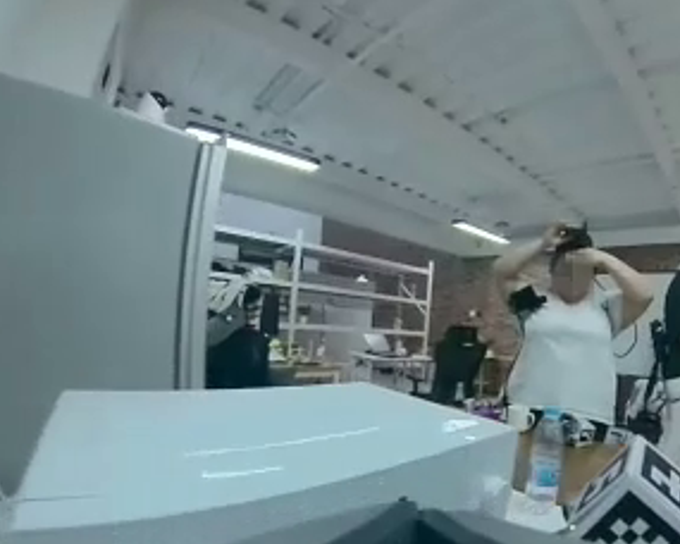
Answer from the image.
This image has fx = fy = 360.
What's nearer the camera in this picture, point [483, 36] or point [301, 471]?
=> point [301, 471]
Point [387, 113] or point [652, 530]: which one is nearer the camera?
=> point [652, 530]
Estimate depth: point [373, 478]. (Unit: cm) Leave out the unit.
=> 28.1
Measure how much further back point [471, 366] is relative to point [156, 526]. (Unit: cm) Leave out the unit.
=> 299.1
